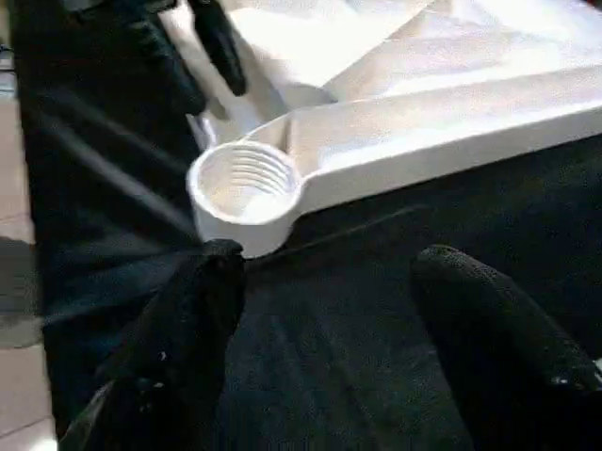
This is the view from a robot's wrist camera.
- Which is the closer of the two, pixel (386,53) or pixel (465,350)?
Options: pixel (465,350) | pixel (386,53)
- pixel (465,350)
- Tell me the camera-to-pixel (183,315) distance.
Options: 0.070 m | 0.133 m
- 0.070 m
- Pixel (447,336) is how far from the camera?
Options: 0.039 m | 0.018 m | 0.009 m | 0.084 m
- 0.084 m
